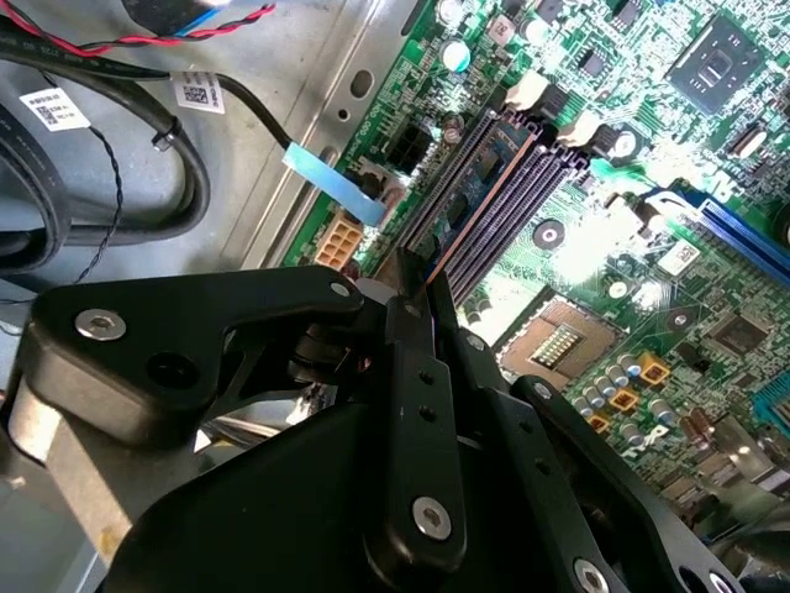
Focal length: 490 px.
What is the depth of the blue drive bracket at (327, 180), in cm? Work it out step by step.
True size ~ 3.6 cm
Edge pixels: (286, 151), (381, 219)
Apparent size = sqrt((381 - 286)**2 + (219 - 151)**2) = 117 px
Depth = focal length * true size / apparent size = 490 * 3.6 / 117 = 15.1 cm
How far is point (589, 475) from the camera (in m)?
0.098
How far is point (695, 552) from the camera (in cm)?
8.3
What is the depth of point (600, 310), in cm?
20.3
